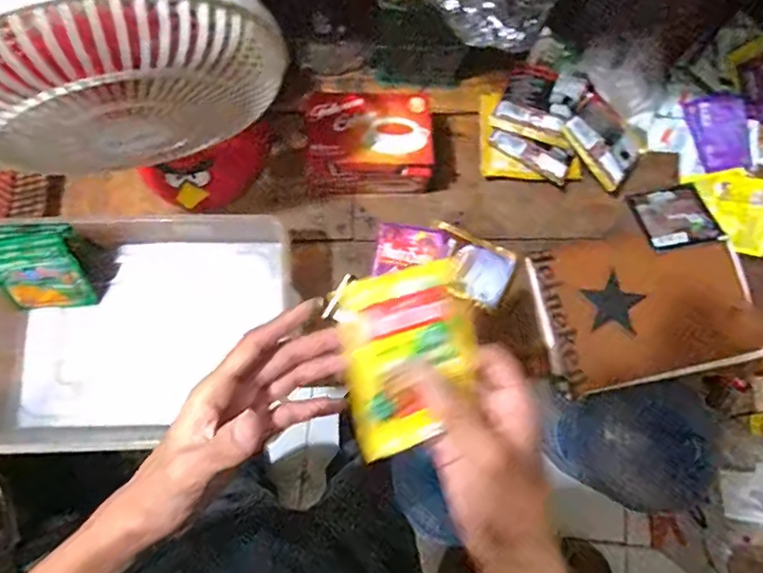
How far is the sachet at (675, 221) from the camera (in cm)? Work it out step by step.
Endpoints: (626, 199), (725, 238)
Actual size ≈ 11.0 cm
Apparent size = √((725 − 626)² + (238 − 199)²) = 106 px
Focal length ≈ 550 px
Distance = focal length × actual size ÷ apparent size = 550 × 11.0 ÷ 106 = 57.1 cm
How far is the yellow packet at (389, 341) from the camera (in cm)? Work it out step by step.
Endpoints: (347, 275), (395, 455)
Actual size ≈ 10.7 cm
Apparent size = √((395 − 347)² + (455 − 275)²) = 186 px
Distance = focal length × actual size ÷ apparent size = 550 × 10.7 ÷ 186 = 31.6 cm
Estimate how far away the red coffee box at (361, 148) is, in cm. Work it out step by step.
Endpoints: (306, 142), (433, 142)
Actual size ≈ 13.0 cm
Apparent size = 433 − 306 = 127 px
Distance = focal length × actual size ÷ apparent size = 550 × 13.0 ÷ 127 = 56.3 cm
